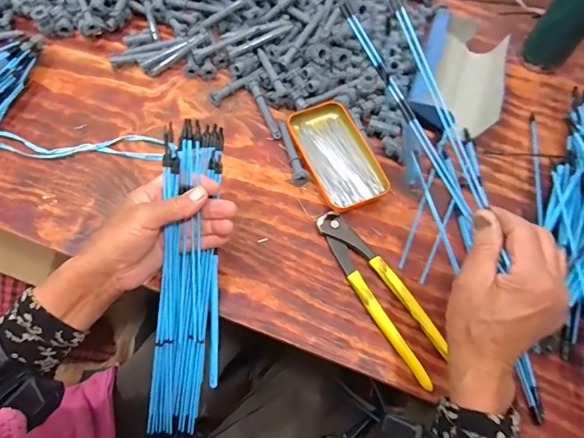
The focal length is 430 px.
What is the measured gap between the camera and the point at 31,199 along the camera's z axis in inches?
19.58

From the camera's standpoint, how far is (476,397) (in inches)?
12.86

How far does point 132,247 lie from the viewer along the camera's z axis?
1.192ft

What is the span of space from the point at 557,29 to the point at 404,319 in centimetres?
43.7

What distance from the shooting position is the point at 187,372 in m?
0.44

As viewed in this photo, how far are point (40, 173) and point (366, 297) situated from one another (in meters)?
0.42

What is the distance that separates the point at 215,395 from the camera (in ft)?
2.97

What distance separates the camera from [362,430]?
1139mm

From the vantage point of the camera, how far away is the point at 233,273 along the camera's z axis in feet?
1.54

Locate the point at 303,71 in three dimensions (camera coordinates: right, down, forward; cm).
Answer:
(1.3, -19.4, 57.7)

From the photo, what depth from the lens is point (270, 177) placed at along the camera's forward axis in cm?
53.1

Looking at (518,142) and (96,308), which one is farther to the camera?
(518,142)

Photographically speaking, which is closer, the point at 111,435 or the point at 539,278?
the point at 539,278

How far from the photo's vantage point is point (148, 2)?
0.62m

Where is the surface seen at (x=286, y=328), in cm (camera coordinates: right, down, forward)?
(-0.7, 11.5, 44.7)

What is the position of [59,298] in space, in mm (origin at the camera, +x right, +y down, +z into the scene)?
(-207, 70, 360)

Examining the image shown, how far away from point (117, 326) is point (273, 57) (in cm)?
79.3

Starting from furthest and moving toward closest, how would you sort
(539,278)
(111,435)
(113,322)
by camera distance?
(113,322)
(111,435)
(539,278)

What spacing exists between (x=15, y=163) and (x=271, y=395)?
49.6 cm

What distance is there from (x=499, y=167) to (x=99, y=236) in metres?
0.48

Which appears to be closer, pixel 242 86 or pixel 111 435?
pixel 111 435

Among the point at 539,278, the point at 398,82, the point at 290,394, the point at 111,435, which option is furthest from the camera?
the point at 290,394

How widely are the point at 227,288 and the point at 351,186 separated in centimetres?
19.5
